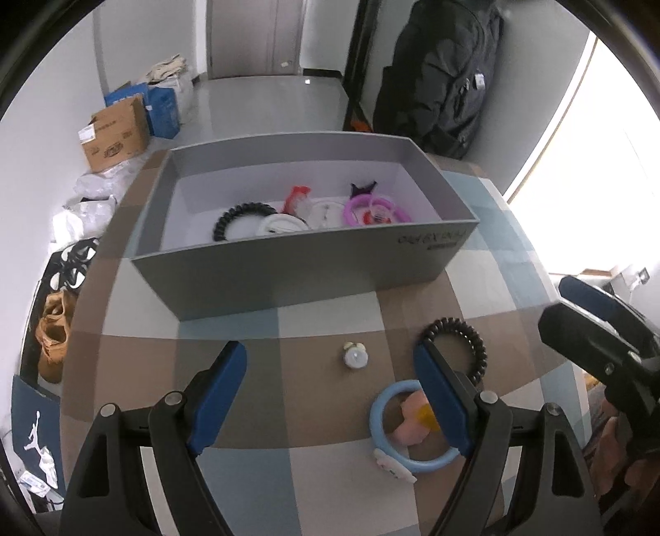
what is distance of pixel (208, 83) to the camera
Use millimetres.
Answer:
1553
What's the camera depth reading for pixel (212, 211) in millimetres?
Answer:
184
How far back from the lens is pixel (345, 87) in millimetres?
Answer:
1645
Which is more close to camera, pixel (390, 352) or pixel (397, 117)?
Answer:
pixel (390, 352)
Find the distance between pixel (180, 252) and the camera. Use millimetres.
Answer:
91
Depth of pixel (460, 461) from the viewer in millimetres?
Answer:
110
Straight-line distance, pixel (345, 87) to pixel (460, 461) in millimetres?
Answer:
2294
